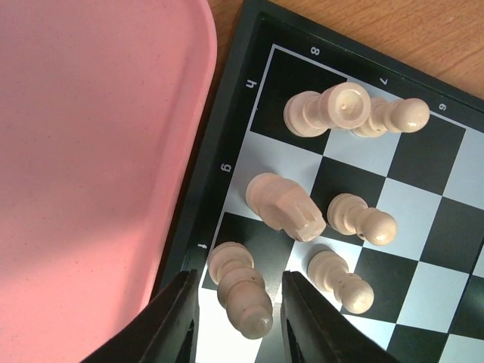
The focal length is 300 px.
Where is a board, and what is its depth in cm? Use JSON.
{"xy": [422, 177], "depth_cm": 12.9}
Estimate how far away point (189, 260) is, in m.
0.112
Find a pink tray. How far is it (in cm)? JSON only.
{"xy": [104, 79], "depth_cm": 11.0}
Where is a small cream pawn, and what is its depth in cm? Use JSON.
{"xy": [350, 215], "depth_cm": 11.0}
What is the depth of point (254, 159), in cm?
11.2
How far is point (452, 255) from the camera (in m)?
0.139
